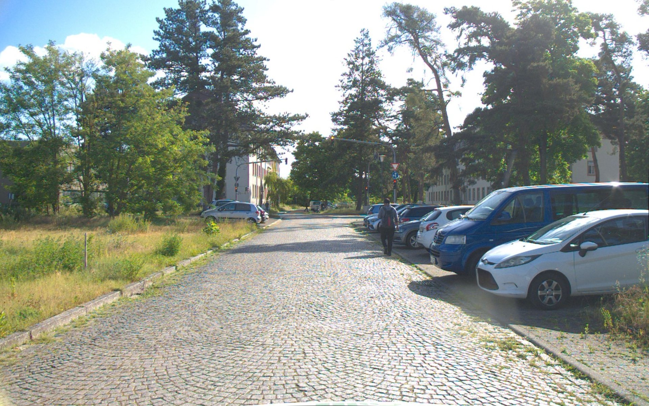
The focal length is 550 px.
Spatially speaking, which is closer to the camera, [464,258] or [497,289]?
[497,289]

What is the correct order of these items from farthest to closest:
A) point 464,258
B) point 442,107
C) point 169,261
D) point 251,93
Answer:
point 251,93, point 442,107, point 169,261, point 464,258

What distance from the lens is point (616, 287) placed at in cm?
852

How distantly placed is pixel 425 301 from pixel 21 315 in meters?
5.97

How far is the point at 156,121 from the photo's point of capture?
120 feet

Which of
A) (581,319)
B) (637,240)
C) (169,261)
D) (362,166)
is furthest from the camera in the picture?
(362,166)

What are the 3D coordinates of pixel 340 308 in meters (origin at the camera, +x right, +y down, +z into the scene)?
(0.16, 1.56, 8.18)

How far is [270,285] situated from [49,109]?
25200 millimetres

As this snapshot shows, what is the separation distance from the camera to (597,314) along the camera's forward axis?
7.73 meters

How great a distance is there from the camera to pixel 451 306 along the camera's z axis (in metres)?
8.79

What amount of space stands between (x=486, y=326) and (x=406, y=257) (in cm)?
898

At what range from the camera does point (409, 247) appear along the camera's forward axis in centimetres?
2026

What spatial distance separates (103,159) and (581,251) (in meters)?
28.5

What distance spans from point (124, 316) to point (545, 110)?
3013 cm

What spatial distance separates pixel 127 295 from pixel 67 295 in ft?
3.85

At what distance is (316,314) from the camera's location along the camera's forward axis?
25.3 ft

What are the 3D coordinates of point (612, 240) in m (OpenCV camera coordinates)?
(5.03, 0.69, 9.71)

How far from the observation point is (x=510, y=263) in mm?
8817

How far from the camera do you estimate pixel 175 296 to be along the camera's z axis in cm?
954

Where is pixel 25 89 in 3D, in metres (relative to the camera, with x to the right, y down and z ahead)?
(-18.02, -6.20, 32.28)

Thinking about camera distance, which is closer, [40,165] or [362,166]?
[40,165]

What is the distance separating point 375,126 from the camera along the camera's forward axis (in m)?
72.9

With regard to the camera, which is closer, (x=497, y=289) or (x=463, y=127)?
(x=497, y=289)
